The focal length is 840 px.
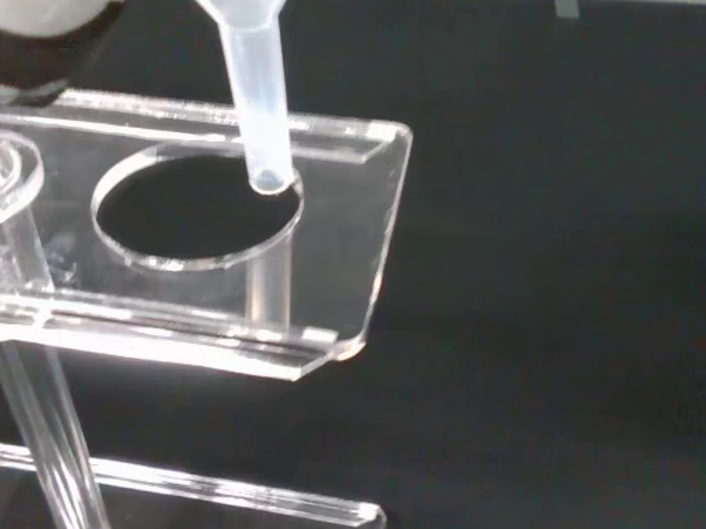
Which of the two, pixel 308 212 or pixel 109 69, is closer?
pixel 308 212

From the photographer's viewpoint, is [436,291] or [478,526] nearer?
[478,526]

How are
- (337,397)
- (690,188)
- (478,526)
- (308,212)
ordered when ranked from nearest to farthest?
1. (308,212)
2. (478,526)
3. (337,397)
4. (690,188)

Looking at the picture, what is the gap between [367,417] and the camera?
0.373m

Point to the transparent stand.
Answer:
[335,238]

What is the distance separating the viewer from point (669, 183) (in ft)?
1.677

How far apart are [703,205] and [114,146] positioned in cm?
39.5

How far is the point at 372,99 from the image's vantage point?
580mm

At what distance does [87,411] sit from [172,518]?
0.072m

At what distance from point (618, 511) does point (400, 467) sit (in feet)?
0.287

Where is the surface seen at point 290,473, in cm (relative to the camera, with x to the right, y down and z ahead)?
(-2.6, 8.7, 35.0)

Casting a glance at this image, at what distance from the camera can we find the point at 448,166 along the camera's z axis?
1.707ft

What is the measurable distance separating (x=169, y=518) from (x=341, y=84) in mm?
354

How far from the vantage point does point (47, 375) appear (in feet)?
0.759

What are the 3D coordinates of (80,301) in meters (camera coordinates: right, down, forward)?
(-0.053, 0.007, 0.162)

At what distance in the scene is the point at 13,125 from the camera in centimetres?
20.3

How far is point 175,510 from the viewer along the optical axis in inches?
13.11

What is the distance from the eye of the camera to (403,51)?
63.2 centimetres
